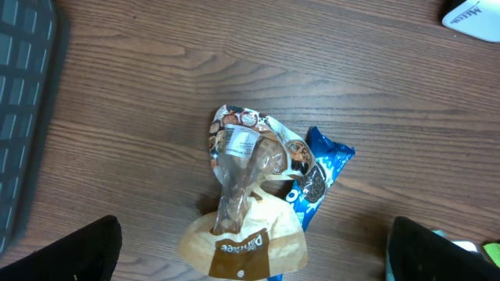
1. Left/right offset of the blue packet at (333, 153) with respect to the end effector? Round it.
10 cm right
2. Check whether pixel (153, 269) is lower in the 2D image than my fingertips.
yes
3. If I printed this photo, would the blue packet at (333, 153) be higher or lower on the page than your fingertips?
higher
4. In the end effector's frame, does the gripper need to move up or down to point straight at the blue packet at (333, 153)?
down
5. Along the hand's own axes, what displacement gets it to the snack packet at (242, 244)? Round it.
1 cm left, 16 cm down and 14 cm forward
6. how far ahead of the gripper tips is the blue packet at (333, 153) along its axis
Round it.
roughly 19 cm
